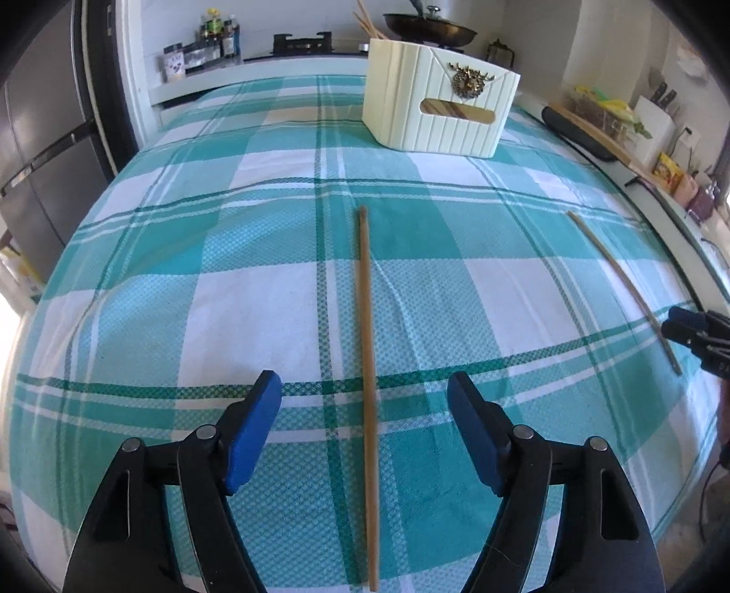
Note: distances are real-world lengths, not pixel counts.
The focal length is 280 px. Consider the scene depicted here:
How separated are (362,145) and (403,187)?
93 millimetres

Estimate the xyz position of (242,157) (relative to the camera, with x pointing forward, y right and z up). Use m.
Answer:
(0.249, -0.125, 0.151)

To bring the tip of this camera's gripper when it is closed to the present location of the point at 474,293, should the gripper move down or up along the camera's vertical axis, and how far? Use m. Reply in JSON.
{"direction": "up", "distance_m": 0.040}

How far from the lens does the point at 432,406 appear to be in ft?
0.414

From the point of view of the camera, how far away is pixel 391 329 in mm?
150

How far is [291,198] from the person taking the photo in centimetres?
20.9

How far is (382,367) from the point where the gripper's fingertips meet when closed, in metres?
0.012

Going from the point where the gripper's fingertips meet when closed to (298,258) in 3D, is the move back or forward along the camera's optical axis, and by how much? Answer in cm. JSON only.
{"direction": "forward", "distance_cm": 4.3}

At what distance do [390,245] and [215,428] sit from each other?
15.3 cm

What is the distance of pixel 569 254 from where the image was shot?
8.20 inches

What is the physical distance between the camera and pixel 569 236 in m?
0.228

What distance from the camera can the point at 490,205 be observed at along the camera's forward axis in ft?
0.764

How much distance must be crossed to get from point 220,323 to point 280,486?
9.1 centimetres

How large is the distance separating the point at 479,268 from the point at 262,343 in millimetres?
147

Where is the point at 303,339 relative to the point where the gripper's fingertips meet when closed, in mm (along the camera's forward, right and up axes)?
(11, -30, 16)

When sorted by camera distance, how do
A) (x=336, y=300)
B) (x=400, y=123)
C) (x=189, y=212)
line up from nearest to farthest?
(x=336, y=300)
(x=189, y=212)
(x=400, y=123)

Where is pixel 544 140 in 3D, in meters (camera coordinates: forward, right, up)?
(0.432, 0.385, 0.341)

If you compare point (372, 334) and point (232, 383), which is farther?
point (372, 334)

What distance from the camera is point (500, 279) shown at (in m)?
0.179

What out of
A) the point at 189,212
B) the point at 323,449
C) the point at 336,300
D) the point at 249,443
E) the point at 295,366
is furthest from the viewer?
the point at 189,212

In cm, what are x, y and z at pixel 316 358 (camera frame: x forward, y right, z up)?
(13.6, -2.3, -2.8)

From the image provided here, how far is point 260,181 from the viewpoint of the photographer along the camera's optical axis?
0.727 ft

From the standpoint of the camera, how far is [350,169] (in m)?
0.242

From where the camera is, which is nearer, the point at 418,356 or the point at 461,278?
the point at 418,356

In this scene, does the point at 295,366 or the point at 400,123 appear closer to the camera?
the point at 295,366

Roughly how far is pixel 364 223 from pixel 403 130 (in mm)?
147

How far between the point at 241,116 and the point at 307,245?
329mm
